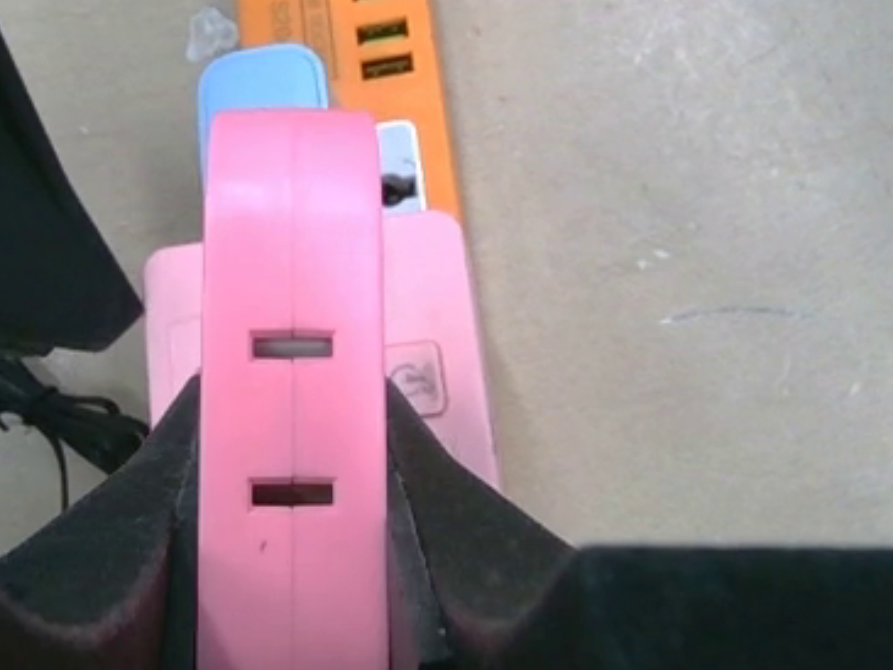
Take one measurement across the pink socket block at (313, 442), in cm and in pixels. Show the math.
Real size ≈ 1.6 cm
Opposite edges: (199, 442), (385, 442)
Size in the image = 385 - 199 = 186 px
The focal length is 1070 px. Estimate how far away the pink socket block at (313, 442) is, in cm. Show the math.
Depth = focal length * real size / size in the image = 1070 * 1.6 / 186 = 9.2 cm
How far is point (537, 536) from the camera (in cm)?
8.1
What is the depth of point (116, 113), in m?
0.31
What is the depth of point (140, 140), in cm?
30.4
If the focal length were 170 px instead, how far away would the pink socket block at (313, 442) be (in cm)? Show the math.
Depth = focal length * real size / size in the image = 170 * 1.6 / 186 = 1.5 cm
